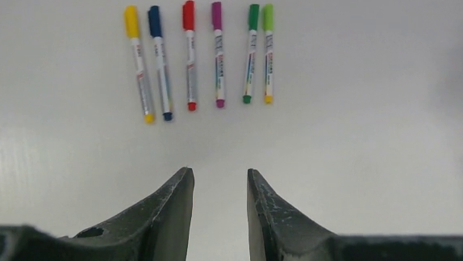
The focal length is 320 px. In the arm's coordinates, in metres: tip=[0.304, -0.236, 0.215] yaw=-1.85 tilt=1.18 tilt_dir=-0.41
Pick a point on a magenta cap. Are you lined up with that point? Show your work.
Magenta cap: pixel (216, 6)
Where the gripper would land, going straight down: (176, 207)
Offset right in the image ≈ 0.032 m
Offset up in the image ≈ 0.247 m
Image right, in the arm's axes = (cos(yaw), sin(yaw)) = (cos(-1.85), sin(-1.85)) = (-0.276, -0.961)
Image up, in the arm's axes = (-sin(yaw), cos(yaw)) = (0.961, -0.276)
Move = offset right × image right + offset up × image up = 0.032 × (-0.276, -0.961) + 0.247 × (0.961, -0.276) = (0.229, -0.099) m
Goal = tip + move = (0.304, -0.236) + (0.229, -0.099) = (0.533, -0.335) m
Length of the move = √(0.229² + (-0.099)²) = 0.249 m
Lined up (within 0.02 m)? 0.249 ≥ 0.02, so no
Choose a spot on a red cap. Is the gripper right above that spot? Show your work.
Red cap: pixel (188, 10)
Where the gripper would land, going straight down: (176, 207)
Offset right in the image ≈ -0.003 m
Offset up in the image ≈ 0.234 m
Image right, in the arm's axes = (cos(yaw), sin(yaw)) = (cos(-1.85), sin(-1.85)) = (-0.276, -0.961)
Image up, in the arm's axes = (-sin(yaw), cos(yaw)) = (0.961, -0.276)
Move = offset right × image right + offset up × image up = -0.003 × (-0.276, -0.961) + 0.234 × (0.961, -0.276) = (0.226, -0.062) m
Goal = tip + move = (0.304, -0.236) + (0.226, -0.062) = (0.530, -0.298) m
Length of the move = √(0.226² + (-0.062)²) = 0.234 m
Lined up (within 0.02 m)? 0.234 ≥ 0.02, so no
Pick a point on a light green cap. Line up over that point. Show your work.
Light green cap: pixel (269, 8)
Where the gripper would land, going straight down: (176, 207)
Offset right in the image ≈ 0.105 m
Offset up in the image ≈ 0.264 m
Image right, in the arm's axes = (cos(yaw), sin(yaw)) = (cos(-1.85), sin(-1.85)) = (-0.276, -0.961)
Image up, in the arm's axes = (-sin(yaw), cos(yaw)) = (0.961, -0.276)
Move = offset right × image right + offset up × image up = 0.105 × (-0.276, -0.961) + 0.264 × (0.961, -0.276) = (0.225, -0.174) m
Goal = tip + move = (0.304, -0.236) + (0.225, -0.174) = (0.529, -0.410) m
Length of the move = √(0.225² + (-0.174)²) = 0.284 m
Lined up before the move (within 0.02 m)? 0.284 ≥ 0.02, so no
